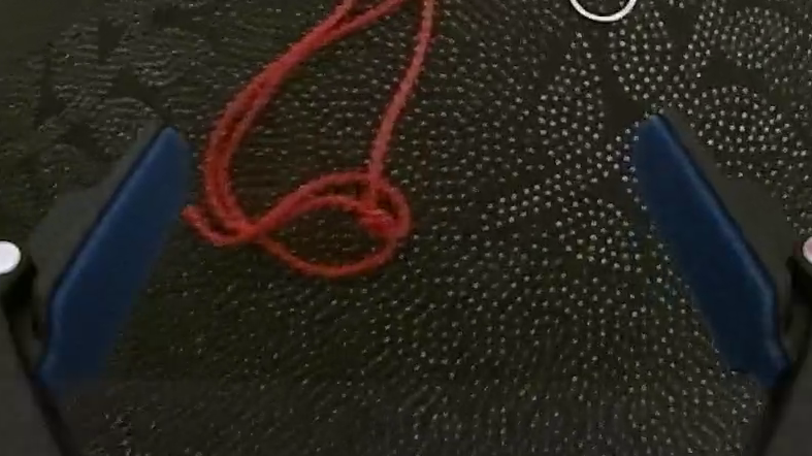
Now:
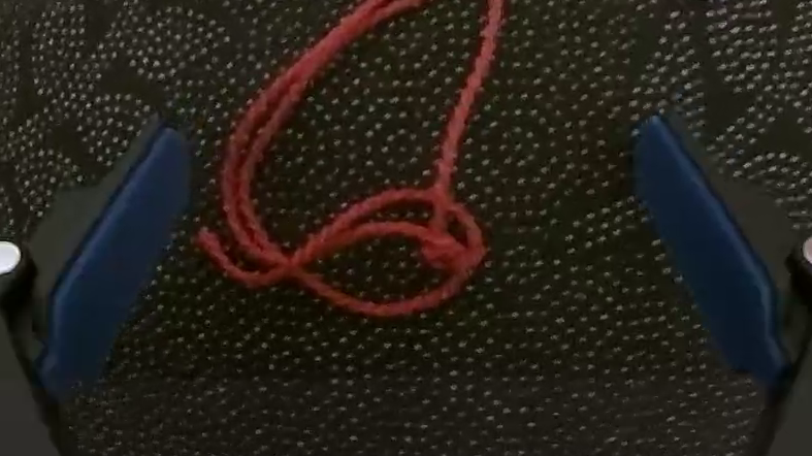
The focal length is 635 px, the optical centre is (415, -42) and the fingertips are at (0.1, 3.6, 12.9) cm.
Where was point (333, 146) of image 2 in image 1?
[294, 139]
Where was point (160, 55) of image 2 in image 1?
[159, 66]
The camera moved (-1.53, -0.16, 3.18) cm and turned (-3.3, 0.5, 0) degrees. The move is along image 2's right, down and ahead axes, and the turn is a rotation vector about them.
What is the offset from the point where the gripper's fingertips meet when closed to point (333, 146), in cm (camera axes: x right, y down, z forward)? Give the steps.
Match in image 1: (294, 139)
Lens distortion: small
Without the rotation = (294, 139) rotated by (3.3, -0.5, 0) degrees = (290, 100)
Parallax in y = 100 - 146 = -46 px
Pixels from centre = 100 - (-42) = 142 px
Depth = (focal length * move down - pixels from centre * move ahead) / parallax = (635 * (-0.16) - 142 * 3.18) / (-46) = (-101.6 - 451.56) / (-46) = -553.16 / (-46) = 12.0 cm
Right of the camera ≈ -1.6 cm
Down from the camera ≈ 3.7 cm
Offset = (right, down, depth) - fingertips = (-1.6, 3.7, 12.0) - (0.1, 3.6, 12.9) = (-1.7, 0.1, -0.9) cm
Is that point where the fingertips would close? yes
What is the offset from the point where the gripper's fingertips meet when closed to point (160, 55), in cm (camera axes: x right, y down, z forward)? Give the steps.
Match in image 1: (159, 66)
Lens distortion: too large to triangulate
Estimated depth ≈ 13.8 cm
Right of the camera ≈ -5.9 cm
Down from the camera ≈ 2.3 cm
Offset = (right, down, depth) - fingertips = (-5.9, 2.3, 13.8) - (0.1, 3.6, 12.9) = (-6.0, -1.3, 0.9) cm
Is that point where the fingertips would close? no
